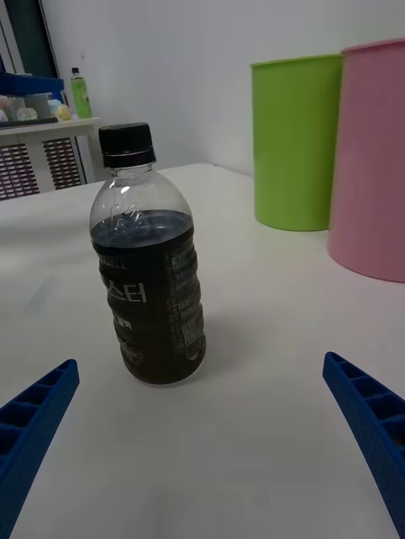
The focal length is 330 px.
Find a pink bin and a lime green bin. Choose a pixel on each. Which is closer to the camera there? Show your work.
Pink bin: pixel (371, 160), depth ≈ 31.5 cm
Lime green bin: pixel (293, 139), depth ≈ 42.8 cm
Depths: 31.5 < 42.8
Closer: pink bin
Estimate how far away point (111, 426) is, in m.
0.226
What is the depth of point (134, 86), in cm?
129.4
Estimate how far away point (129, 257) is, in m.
0.198
